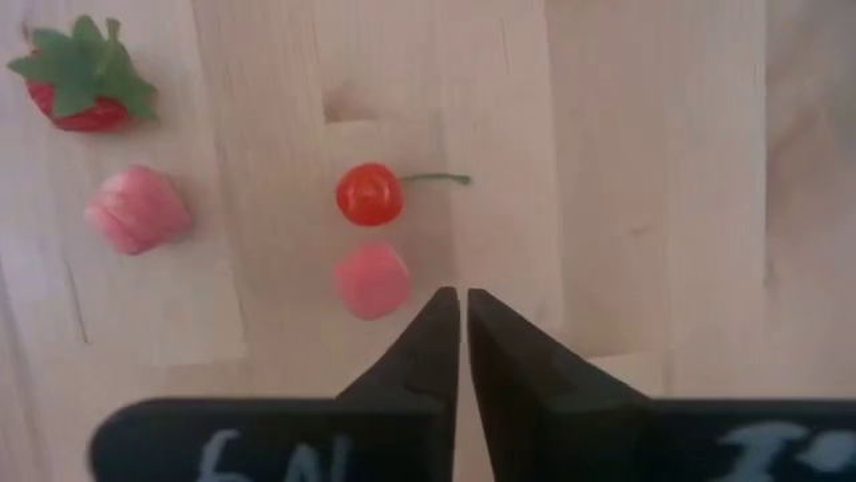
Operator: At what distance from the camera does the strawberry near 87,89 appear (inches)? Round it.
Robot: 6 inches
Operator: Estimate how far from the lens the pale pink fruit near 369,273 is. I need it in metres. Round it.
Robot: 0.17 metres
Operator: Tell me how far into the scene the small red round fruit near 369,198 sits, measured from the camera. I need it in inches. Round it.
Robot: 6 inches
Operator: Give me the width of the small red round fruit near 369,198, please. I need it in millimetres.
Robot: 24 millimetres
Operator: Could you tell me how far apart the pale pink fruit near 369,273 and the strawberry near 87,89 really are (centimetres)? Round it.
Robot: 11 centimetres
